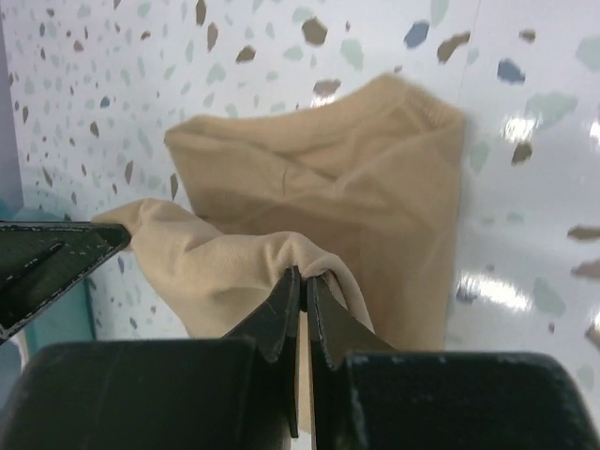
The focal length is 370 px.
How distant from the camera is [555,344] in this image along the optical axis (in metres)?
0.206

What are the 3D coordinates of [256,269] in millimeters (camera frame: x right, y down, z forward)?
(-22, 17, 159)

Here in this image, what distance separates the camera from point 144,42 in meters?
0.338

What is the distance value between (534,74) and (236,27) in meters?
0.208

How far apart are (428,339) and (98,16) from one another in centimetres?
42.6

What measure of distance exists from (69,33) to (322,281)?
17.67 inches

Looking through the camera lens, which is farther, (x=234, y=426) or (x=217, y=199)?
(x=217, y=199)

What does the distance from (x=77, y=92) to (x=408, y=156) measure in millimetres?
394

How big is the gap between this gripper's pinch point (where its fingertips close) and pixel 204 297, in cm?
5.8

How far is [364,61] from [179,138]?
172 mm

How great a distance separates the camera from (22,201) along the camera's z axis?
0.551m

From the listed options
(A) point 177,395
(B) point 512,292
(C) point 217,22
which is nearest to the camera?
(A) point 177,395

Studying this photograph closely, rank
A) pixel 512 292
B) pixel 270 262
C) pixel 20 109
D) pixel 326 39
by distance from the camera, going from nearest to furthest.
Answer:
1. pixel 270 262
2. pixel 512 292
3. pixel 326 39
4. pixel 20 109

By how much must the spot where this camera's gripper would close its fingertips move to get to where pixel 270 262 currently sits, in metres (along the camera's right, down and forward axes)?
(-0.014, -0.005, 0.004)

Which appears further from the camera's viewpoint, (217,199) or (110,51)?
(110,51)

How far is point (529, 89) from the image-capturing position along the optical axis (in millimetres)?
189

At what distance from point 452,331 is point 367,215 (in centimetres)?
9.3

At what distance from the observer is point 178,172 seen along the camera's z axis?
0.323 meters

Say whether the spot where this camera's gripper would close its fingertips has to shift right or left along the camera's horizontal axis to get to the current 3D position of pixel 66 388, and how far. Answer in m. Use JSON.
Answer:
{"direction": "left", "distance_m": 0.019}

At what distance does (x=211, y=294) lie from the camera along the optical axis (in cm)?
17.6

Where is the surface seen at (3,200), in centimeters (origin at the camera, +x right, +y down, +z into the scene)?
(-44.4, -4.5, 53.2)

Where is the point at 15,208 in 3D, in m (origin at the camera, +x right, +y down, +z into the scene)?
(-0.436, -0.033, 0.544)

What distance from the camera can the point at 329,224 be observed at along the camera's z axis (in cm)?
25.8

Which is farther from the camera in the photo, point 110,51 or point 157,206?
point 110,51

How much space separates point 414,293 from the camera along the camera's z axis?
0.229 metres

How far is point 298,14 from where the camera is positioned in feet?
0.820

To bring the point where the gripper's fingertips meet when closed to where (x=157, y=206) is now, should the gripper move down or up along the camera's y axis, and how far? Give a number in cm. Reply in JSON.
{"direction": "up", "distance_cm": 3.2}
